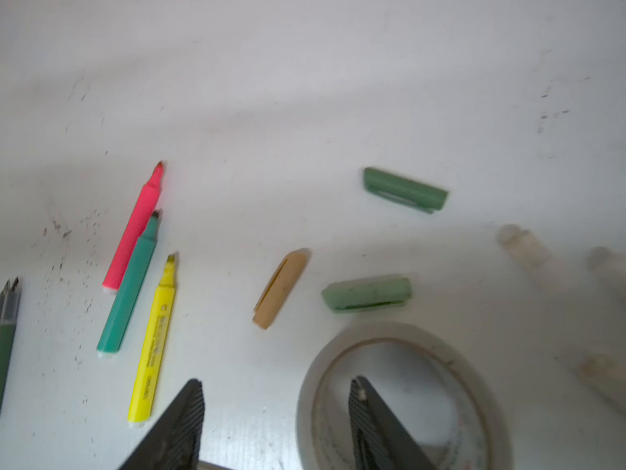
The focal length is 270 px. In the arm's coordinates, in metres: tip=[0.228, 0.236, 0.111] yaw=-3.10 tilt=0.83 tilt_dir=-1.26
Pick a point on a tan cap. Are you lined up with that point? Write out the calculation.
Tan cap: pixel (280, 289)
Going straight down, the gripper lands at: (304, 372)
Error right in the image ~ -0.021 m
Error up in the image ~ 0.047 m
Image right, in the arm's axes = (cos(yaw), sin(yaw)) = (cos(-3.10), sin(-3.10)) = (-0.999, -0.042)
Image up, in the arm's axes = (-sin(yaw), cos(yaw)) = (0.042, -0.999)
Move = error right * image right + error up * image up = -0.021 * (-0.999, -0.042) + 0.047 * (0.042, -0.999) = (0.023, -0.046) m
Goal = tip + move = (0.228, 0.236) + (0.023, -0.046) = (0.251, 0.190) m
Length of the move = sqrt(0.023**2 + (-0.046)**2) = 0.051 m
Lined up (within 0.02 m)? 0.051 >= 0.02, so no
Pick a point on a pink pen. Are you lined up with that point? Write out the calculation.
Pink pen: pixel (134, 228)
Going straight down, the gripper lands at: (304, 372)
Error right in the image ~ -0.157 m
Error up in the image ~ 0.104 m
Image right, in the arm's axes = (cos(yaw), sin(yaw)) = (cos(-3.10), sin(-3.10)) = (-0.999, -0.042)
Image up, in the arm's axes = (-sin(yaw), cos(yaw)) = (0.042, -0.999)
Move = error right * image right + error up * image up = -0.157 * (-0.999, -0.042) + 0.104 * (0.042, -0.999) = (0.161, -0.097) m
Goal = tip + move = (0.228, 0.236) + (0.161, -0.097) = (0.389, 0.139) m
Length of the move = sqrt(0.161**2 + (-0.097)**2) = 0.188 m
Lined up (within 0.02 m)? 0.188 >= 0.02, so no
